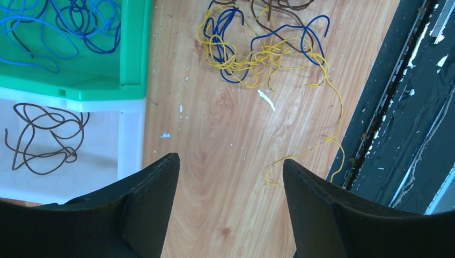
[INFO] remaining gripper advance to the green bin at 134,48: 13 cm
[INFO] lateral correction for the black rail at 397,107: right by 21 cm
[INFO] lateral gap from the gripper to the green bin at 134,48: left by 10 cm
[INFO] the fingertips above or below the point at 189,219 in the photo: above
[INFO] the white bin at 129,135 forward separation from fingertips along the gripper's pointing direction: 8 cm
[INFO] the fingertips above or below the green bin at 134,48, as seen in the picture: below
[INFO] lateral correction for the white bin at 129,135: left
